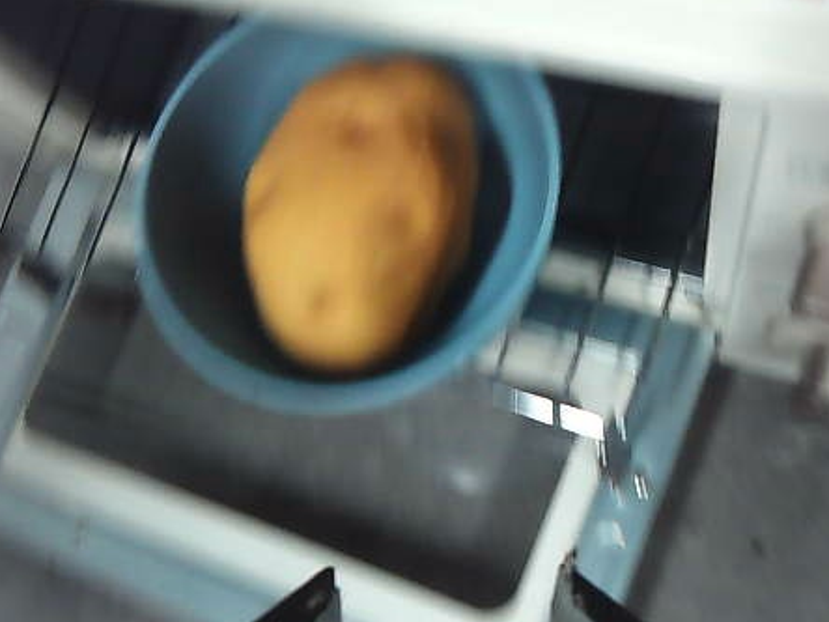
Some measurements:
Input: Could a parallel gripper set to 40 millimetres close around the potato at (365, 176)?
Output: Nope
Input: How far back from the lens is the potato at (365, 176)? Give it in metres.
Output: The camera is 0.218 metres from the potato at (365, 176).
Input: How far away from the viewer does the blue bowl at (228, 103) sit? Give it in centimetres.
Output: I'd estimate 25.0 centimetres.
